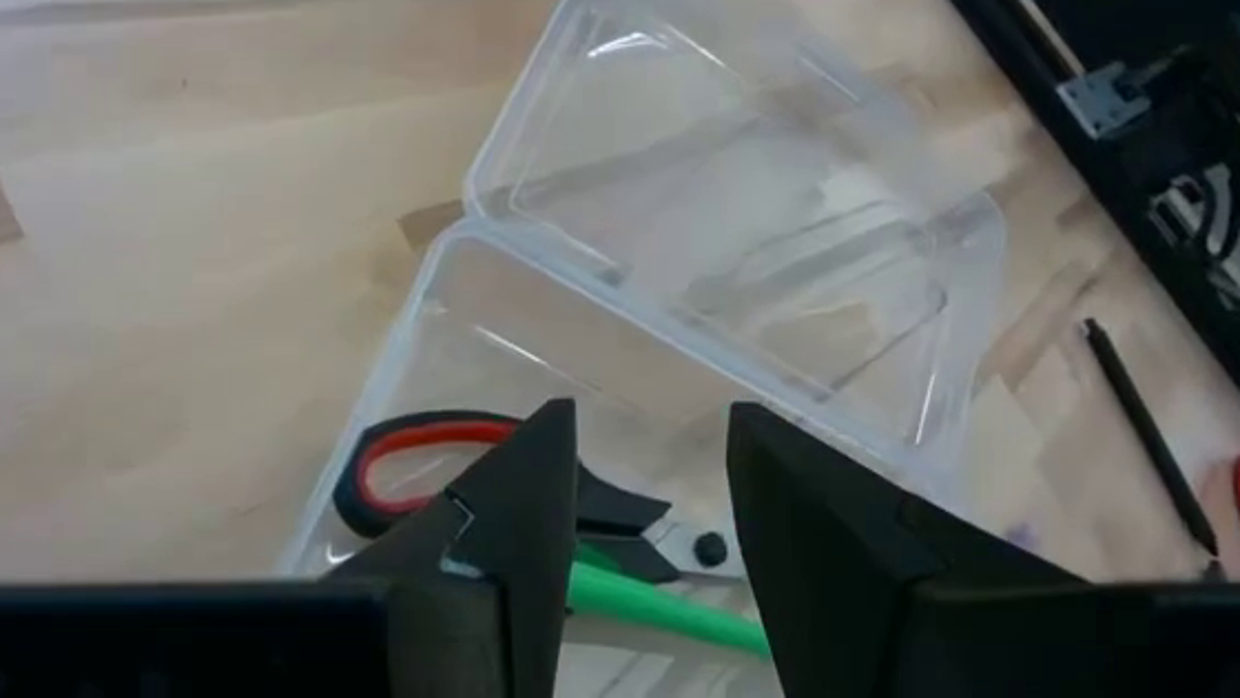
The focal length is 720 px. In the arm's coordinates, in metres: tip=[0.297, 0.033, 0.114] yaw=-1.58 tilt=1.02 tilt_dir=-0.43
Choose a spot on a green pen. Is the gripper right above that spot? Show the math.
Green pen: pixel (649, 608)
Where the gripper would land: (386, 567)
Gap right in the picture ≈ 0.073 m
Gap up in the picture ≈ -0.007 m
Picture right, in the arm's axes = (cos(yaw), sin(yaw)) = (cos(-1.58), sin(-1.58)) = (-0.009, -1.000)
Picture up, in the arm's axes = (-sin(yaw), cos(yaw)) = (1.000, -0.009)
Move = gap right * picture right + gap up * picture up = 0.073 * (-0.009, -1.000) + (-0.007) * (1.000, -0.009) = (-0.008, -0.073) m
New position = tip + move = (0.297, 0.033) + (-0.008, -0.073) = (0.289, -0.040) m
Length of the move = sqrt((-0.008)^2 + (-0.073)^2) = 0.073 m
Lined up (within 0.02 m)? 0.073 >= 0.02, so no
